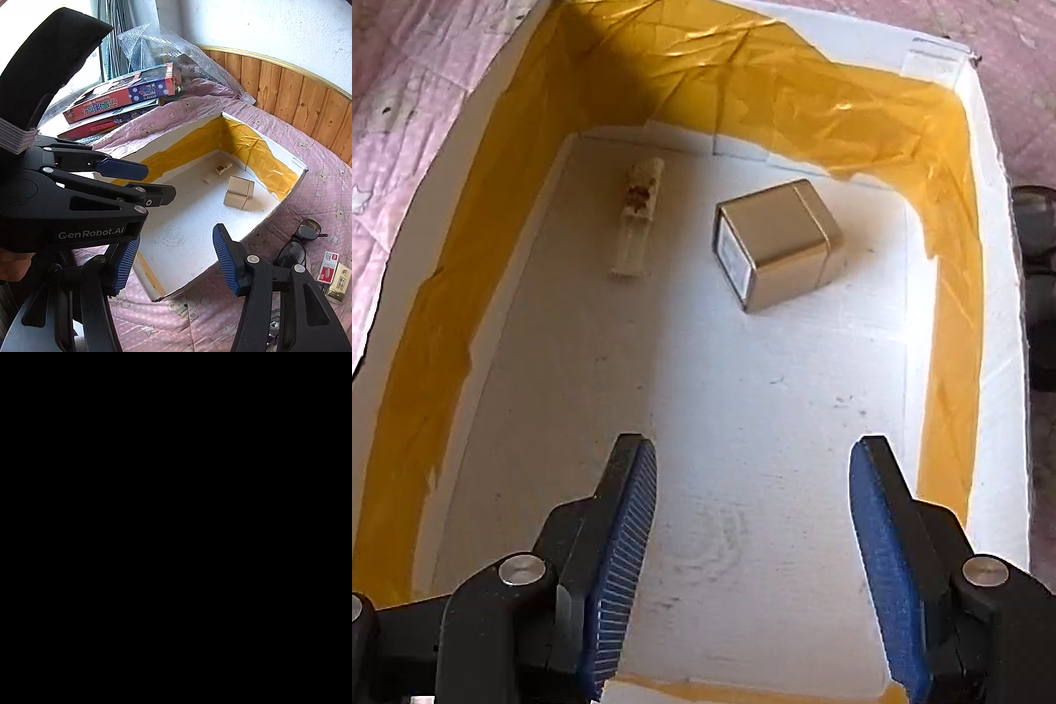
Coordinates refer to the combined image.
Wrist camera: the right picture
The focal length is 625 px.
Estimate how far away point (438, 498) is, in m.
0.252
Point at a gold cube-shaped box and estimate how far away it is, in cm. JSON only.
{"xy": [778, 259], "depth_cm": 30.0}
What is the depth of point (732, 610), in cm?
25.7
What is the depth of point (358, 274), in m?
0.320
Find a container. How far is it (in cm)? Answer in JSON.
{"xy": [1003, 269], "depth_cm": 22.4}
